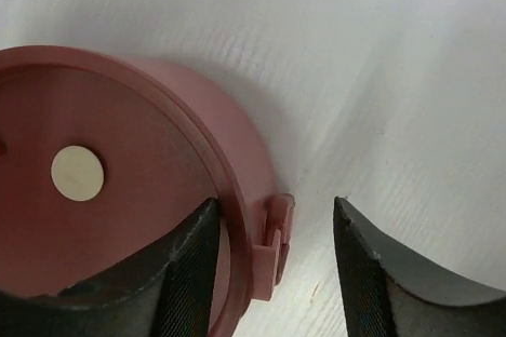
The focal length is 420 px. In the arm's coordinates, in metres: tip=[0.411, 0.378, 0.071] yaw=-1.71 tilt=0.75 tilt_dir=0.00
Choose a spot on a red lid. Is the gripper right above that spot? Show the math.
Red lid: pixel (146, 138)
Going straight down, the gripper lands at: (291, 179)
Error right in the image ≈ -0.048 m
Error up in the image ≈ 0.025 m
Image right, in the arm's axes = (cos(yaw), sin(yaw)) = (cos(-1.71), sin(-1.71)) = (-0.139, -0.990)
Image up, in the arm's axes = (-sin(yaw), cos(yaw)) = (0.990, -0.139)
Move = error right × image right + error up × image up = -0.048 × (-0.139, -0.990) + 0.025 × (0.990, -0.139) = (0.031, 0.044) m
Goal = tip + move = (0.411, 0.378) + (0.031, 0.044) = (0.442, 0.422) m
Distance to move = √(0.031² + 0.044²) = 0.054 m
Lined up (within 0.02 m)? 0.054 ≥ 0.02, so no
